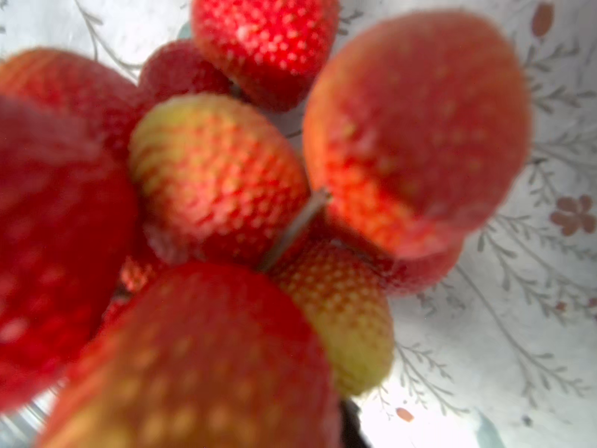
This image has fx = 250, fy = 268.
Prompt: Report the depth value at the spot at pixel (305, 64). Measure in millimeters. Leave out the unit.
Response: 70

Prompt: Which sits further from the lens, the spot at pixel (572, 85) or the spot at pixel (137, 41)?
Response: spot at pixel (137, 41)

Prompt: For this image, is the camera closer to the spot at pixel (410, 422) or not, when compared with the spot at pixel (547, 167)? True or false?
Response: False.

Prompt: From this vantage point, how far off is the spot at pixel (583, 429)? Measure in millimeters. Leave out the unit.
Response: 104

